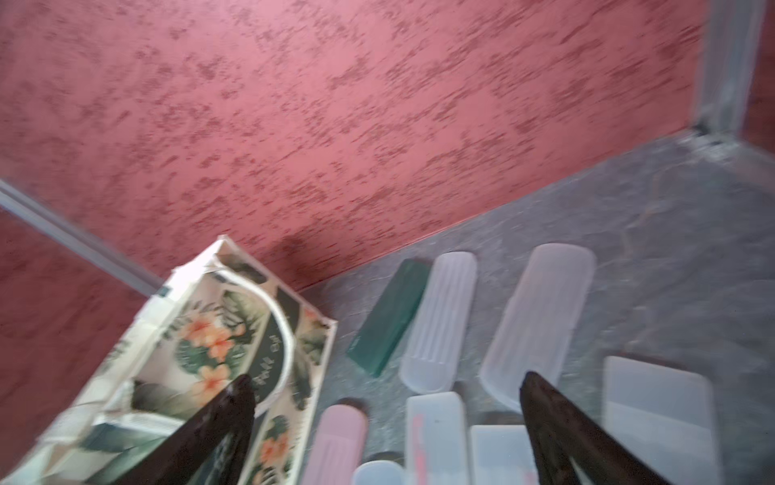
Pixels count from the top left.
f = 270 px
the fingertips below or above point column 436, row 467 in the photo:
Above.
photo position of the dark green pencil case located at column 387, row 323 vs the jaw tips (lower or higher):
Higher.
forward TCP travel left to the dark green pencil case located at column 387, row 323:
28.5 centimetres.
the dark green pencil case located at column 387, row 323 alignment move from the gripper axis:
Right 0.5 centimetres and down 23.4 centimetres.
